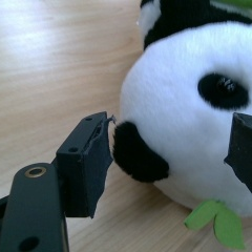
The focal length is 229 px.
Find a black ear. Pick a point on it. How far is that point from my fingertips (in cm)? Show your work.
Where the fingertips would meet: at (167, 130), depth ~ 11.2 cm
Black ear: at (136, 157), depth ~ 14.4 cm
Forward = object depth - fingertip depth = 14.4 - 11.2 = 3.2 cm
Right of the fingertips ~ -1.6 cm
Down from the fingertips ~ 1.8 cm
Distance = sqrt(forward**2 + right**2 + down**2) = sqrt(3.2**2 + (-1.6)**2 + 1.8**2) = 4.0 cm
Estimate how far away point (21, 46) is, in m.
0.22
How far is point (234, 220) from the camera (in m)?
0.15
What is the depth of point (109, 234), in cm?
15.0
